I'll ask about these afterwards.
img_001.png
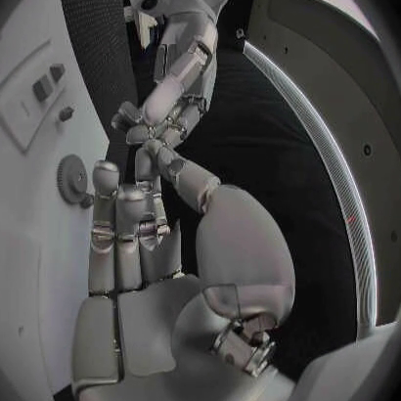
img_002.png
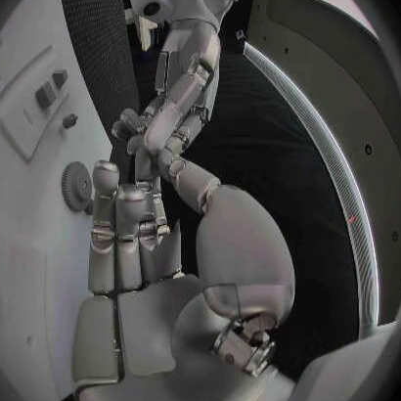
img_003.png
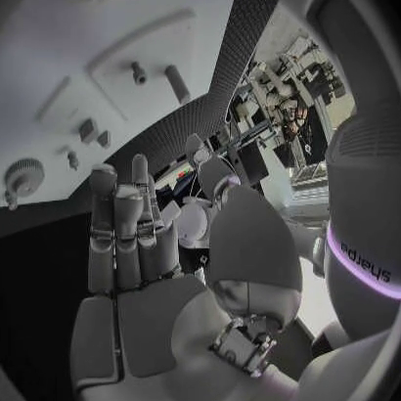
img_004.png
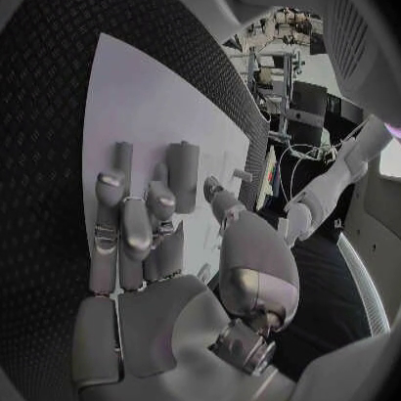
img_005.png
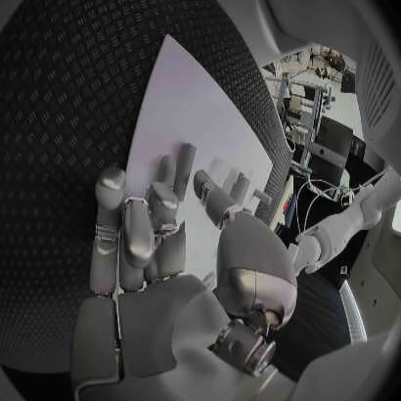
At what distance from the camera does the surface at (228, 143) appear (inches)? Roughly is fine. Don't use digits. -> seven inches
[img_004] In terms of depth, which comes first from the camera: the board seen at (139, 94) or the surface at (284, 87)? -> the board seen at (139, 94)
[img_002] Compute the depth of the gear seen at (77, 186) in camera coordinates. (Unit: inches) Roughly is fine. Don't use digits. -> five inches
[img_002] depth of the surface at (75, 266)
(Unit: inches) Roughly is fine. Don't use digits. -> five inches
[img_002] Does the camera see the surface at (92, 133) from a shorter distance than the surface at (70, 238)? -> nope
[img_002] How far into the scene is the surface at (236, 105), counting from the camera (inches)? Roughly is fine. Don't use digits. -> forty-five inches
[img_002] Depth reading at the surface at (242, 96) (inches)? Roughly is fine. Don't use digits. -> forty-nine inches
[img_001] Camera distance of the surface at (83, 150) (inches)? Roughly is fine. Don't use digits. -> seven inches
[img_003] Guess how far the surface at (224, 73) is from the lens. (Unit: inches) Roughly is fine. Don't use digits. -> eight inches
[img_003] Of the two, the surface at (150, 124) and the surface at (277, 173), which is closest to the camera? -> the surface at (150, 124)
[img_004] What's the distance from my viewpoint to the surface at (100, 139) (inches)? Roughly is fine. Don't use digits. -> three inches
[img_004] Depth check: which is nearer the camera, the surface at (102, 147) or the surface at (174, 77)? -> the surface at (102, 147)
